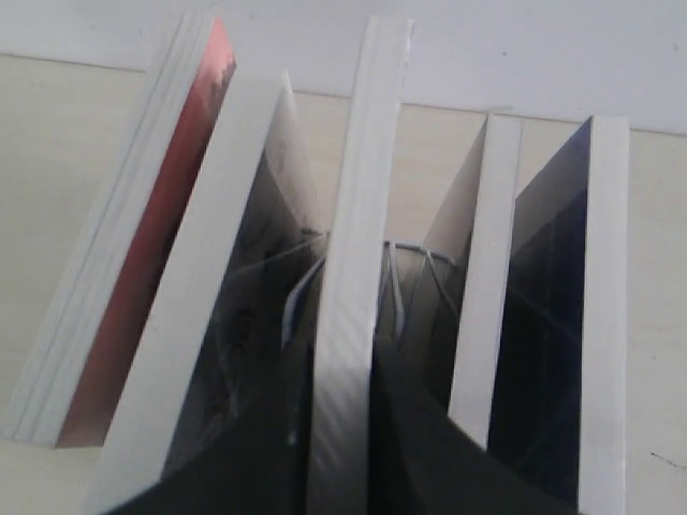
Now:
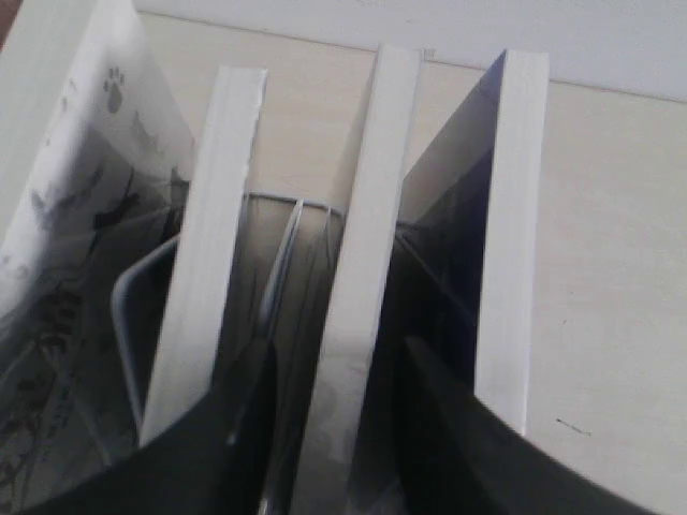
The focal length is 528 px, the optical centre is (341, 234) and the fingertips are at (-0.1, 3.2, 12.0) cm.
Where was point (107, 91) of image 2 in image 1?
[277, 159]
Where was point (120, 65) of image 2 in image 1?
[284, 139]
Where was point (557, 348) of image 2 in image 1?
[649, 382]
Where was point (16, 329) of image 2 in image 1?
[223, 332]
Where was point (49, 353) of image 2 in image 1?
[236, 354]
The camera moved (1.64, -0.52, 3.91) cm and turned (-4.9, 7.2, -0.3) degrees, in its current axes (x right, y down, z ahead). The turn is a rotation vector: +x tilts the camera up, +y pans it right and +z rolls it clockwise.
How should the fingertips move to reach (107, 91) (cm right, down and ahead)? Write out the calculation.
In image 1: (277, 159)
Lens distortion: small
Without the rotation = (277, 159) rotated by (4.9, -7.2, 0.3) degrees = (207, 109)
Disparity in x = 207 − 107 = 100 px
Pixels from centre = 207 − 341 = -134 px
Depth = (focal length × move right − pixels from centre × move ahead) / disparity = (528 × 1.64 − (-134) × 3.91) / 100 = (865.92 − (-523.94)) / 100 = 1389.86 / 100 = 13.9 cm
Right of the camera = (x − centre x) × depth / focal length = (107 − 341) × 13.9 / 528 = -6.2 cm
Down from the camera = (y − centre y) × depth / focal length = (91 − 234) × 13.9 / 528 = -3.8 cm
Offset = (right, down, depth) − fingertips = (-6.2, -3.8, 13.9) − (-0.1, 3.2, 12.0) = (-6.1, -7.0, 1.9) cm
Would the fingertips close on that exact spot? no
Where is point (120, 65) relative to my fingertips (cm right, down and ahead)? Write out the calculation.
In image 1: (284, 139)
Lens distortion: small
Without the rotation = (284, 139) rotated by (4.9, -7.2, 0.3) degrees = (214, 88)
Disparity in x = 214 − 120 = 94 px
Pixels from centre = 214 − 341 = -127 px
Depth = (focal length × move right − pixels from centre × move ahead) / disparity = (528 × 1.64 − (-127) × 3.91) / 94 = (865.92 − (-496.57)) / 94 = 1362.49 / 94 = 14.5 cm
Right of the camera = (x − centre x) × depth / focal length = (120 − 341) × 14.5 / 528 = -6.1 cm
Down from the camera = (y − centre y) × depth / focal length = (65 − 234) × 14.5 / 528 = -4.6 cm
Offset = (right, down, depth) − fingertips = (-6.1, -4.6, 14.5) − (-0.1, 3.2, 12.0) = (-6.0, -7.8, 2.5) cm
Would the fingertips close on that exact spot? no
